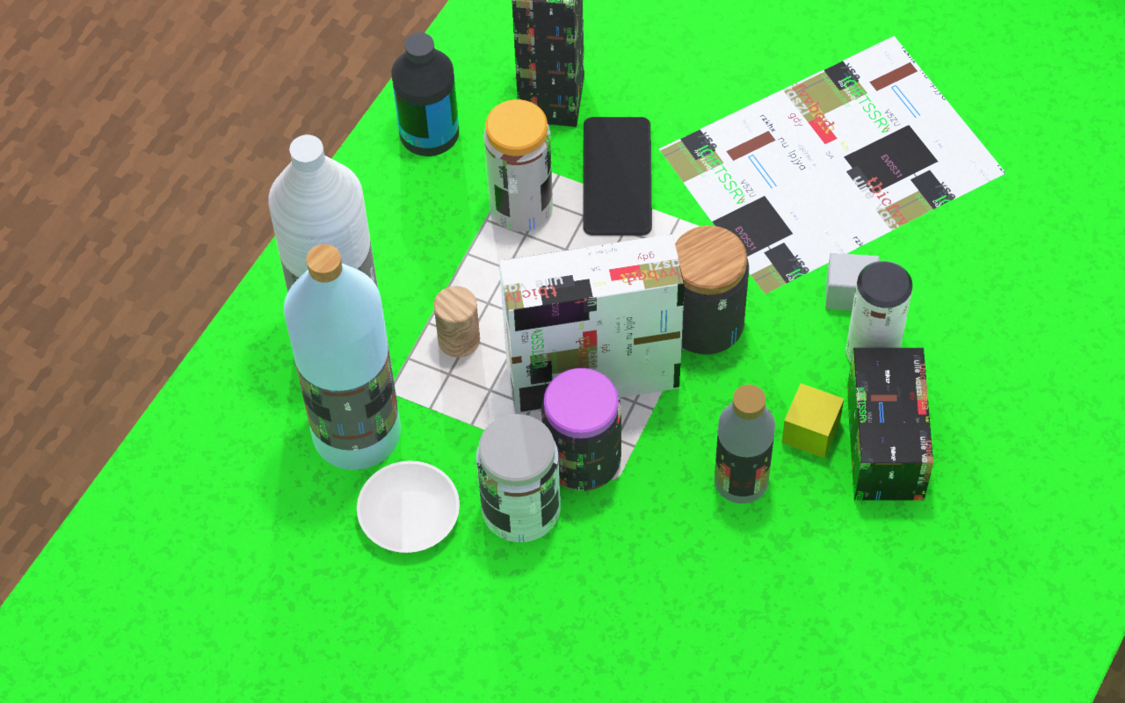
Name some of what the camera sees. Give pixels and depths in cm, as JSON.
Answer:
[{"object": "jar", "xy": [518, 165], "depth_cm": 236.8}, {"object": "can", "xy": [880, 307], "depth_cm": 227.1}]

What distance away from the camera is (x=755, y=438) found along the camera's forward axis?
2211 millimetres

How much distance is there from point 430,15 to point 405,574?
134.0 cm

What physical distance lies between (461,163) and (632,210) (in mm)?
192

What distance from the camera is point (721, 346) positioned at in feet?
7.82

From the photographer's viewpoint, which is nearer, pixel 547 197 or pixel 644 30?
pixel 547 197

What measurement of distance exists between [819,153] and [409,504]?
588 mm

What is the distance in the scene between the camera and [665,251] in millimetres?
2229

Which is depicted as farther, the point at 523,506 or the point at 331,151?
the point at 331,151

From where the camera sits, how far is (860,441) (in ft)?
7.40

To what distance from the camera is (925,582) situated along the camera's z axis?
2.27 m

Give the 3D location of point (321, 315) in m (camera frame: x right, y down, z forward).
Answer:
(-0.214, -0.032, 2.122)

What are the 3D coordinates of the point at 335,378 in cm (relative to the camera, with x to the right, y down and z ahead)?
(-20.7, 2.4, 218.6)

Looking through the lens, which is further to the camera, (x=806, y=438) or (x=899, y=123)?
(x=899, y=123)

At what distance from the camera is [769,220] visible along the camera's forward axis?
2.48m

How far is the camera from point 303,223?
7.195 ft

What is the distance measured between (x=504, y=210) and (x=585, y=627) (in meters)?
0.46

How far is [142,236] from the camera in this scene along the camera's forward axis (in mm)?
3240
